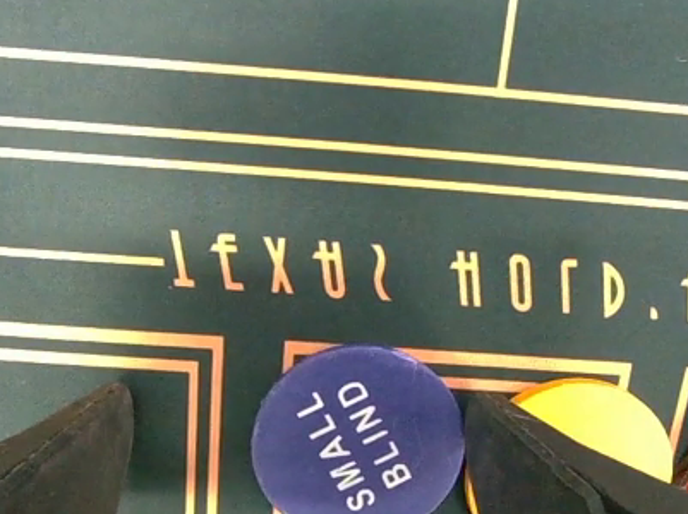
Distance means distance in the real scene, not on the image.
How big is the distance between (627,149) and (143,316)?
10.7 cm

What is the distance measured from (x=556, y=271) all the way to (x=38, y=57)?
115 mm

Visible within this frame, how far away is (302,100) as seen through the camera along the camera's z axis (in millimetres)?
138

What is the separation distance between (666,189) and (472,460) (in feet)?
0.231

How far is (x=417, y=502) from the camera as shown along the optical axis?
0.152 m

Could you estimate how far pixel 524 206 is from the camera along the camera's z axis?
0.145m

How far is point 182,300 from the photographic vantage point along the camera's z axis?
143mm

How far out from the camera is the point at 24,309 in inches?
5.55

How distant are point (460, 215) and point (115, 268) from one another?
7.3 cm

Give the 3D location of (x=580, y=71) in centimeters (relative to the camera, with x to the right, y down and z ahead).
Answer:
(4.7, -3.7, 14.1)

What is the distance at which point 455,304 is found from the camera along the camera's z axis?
0.148 meters

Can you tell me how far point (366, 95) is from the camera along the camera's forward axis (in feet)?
0.455

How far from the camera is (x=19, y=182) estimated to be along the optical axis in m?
0.136

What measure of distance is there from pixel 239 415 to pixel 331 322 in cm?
3.0

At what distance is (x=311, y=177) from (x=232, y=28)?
1.28 inches

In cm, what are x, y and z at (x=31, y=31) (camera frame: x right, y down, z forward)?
(-6.1, -4.4, 13.1)

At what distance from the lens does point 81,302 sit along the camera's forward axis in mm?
141

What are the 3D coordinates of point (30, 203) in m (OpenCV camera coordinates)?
(-0.065, -0.011, 0.137)
